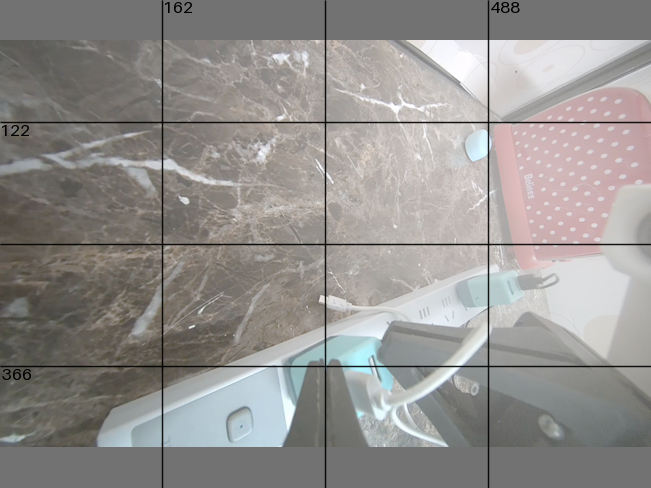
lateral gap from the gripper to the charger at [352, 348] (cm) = right: 1.5
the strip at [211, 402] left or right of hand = left
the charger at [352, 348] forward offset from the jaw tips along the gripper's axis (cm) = 1.8
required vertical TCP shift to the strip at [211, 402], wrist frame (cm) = down: 2.6
